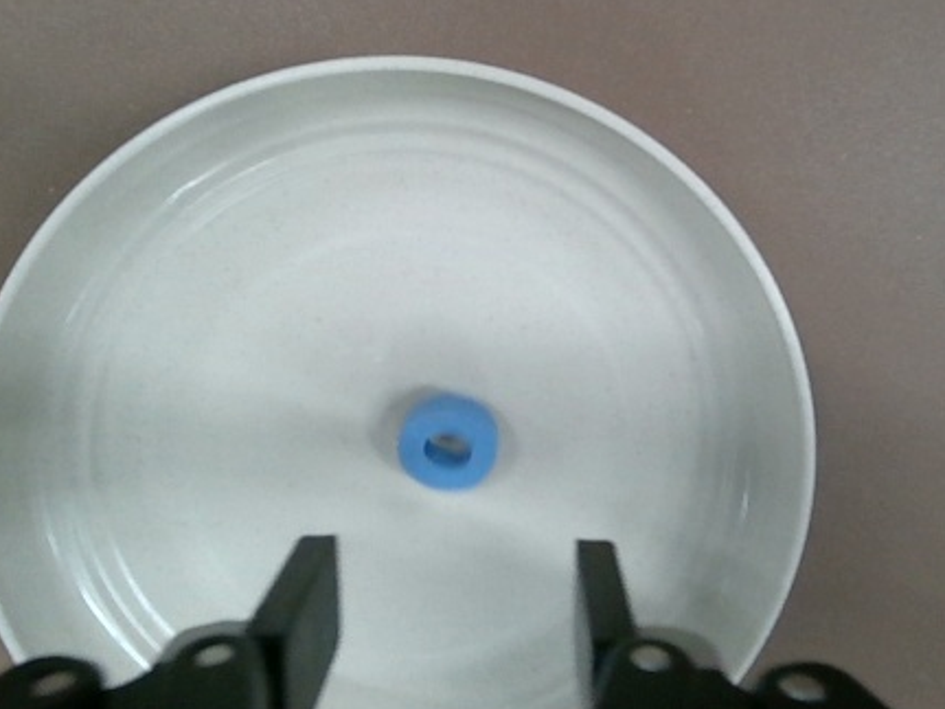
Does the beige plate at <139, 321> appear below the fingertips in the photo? No.
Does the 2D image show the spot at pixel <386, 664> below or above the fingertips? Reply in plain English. In the 2D image, the spot at pixel <386, 664> is below the fingertips.
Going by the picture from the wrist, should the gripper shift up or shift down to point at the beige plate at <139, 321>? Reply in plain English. For the jaws to point directly at the beige plate at <139, 321>, the camera frame direction is up.
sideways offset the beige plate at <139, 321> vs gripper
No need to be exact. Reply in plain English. Relative to the jaws, the side-to-side position of the beige plate at <139, 321> is 3 in left.
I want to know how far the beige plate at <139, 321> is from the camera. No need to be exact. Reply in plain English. Measured from the camera, the beige plate at <139, 321> is 8 in away.
